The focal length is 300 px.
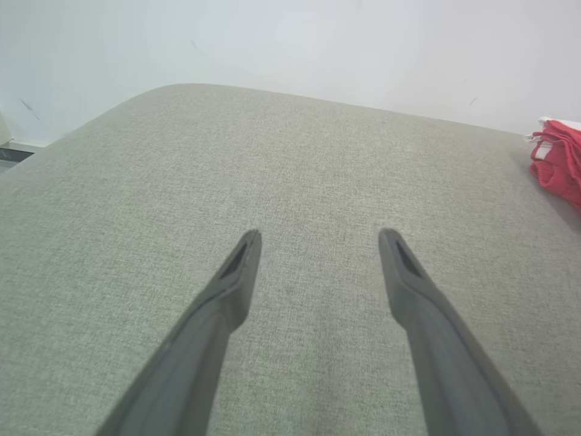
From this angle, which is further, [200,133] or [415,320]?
[200,133]

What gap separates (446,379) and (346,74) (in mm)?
646

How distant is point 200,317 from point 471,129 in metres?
0.467

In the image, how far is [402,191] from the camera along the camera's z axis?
0.849ft

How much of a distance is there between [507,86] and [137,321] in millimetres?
729

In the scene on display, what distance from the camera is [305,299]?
0.185 m

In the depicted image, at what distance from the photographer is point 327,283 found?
19.2 cm

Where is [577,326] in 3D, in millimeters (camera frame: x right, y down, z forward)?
(195, 74, 173)

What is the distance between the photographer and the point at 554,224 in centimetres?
23.7

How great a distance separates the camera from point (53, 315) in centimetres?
17.9

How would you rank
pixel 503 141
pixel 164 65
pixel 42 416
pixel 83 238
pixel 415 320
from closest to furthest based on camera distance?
pixel 415 320 < pixel 42 416 < pixel 83 238 < pixel 503 141 < pixel 164 65

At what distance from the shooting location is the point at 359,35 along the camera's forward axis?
56.2cm

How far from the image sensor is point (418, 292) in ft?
0.242

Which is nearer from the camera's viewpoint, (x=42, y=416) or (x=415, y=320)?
(x=415, y=320)

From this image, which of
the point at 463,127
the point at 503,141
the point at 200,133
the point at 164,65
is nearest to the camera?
the point at 200,133

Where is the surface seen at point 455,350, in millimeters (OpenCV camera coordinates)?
(36, 29, 59)

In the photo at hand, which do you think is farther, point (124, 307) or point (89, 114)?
point (89, 114)

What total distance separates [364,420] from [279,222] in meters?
0.140

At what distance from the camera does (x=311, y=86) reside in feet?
2.074

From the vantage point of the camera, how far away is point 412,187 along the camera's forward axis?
264mm

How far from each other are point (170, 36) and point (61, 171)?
473 mm

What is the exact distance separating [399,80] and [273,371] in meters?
0.613

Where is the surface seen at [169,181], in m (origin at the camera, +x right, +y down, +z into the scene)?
(-0.102, -0.031, 0.262)
